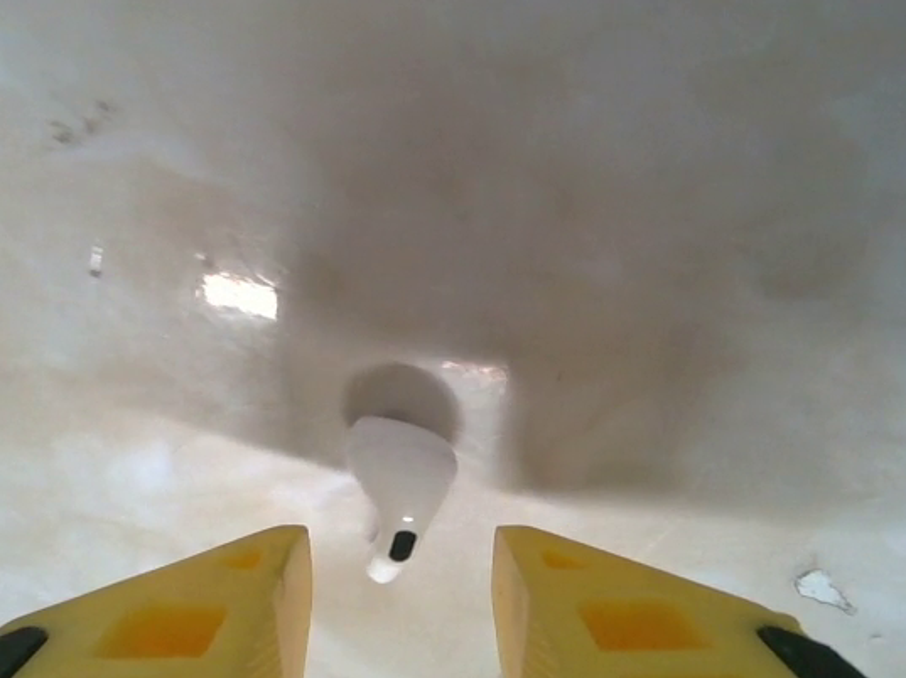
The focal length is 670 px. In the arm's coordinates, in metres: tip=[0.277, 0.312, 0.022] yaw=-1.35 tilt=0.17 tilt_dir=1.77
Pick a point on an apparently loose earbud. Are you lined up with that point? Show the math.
Apparently loose earbud: at (399, 478)
Where the gripper would land: (414, 502)
Gap right in the picture ≈ -0.002 m
Gap up in the picture ≈ 0.004 m
Picture right, in the arm's axes = (cos(yaw), sin(yaw)) = (cos(-1.35), sin(-1.35)) = (0.219, -0.976)
Picture up, in the arm's axes = (-sin(yaw), cos(yaw)) = (0.976, 0.219)
Move = gap right · picture right + gap up · picture up = -0.002 · (0.219, -0.976) + 0.004 · (0.976, 0.219) = (0.003, 0.003) m
Target = tip + move = (0.277, 0.312) + (0.003, 0.003) = (0.280, 0.315) m
Length of the move = √(0.003² + 0.003²) = 0.004 m
Lined up (within 0.02 m)? 0.004 < 0.02, so yes
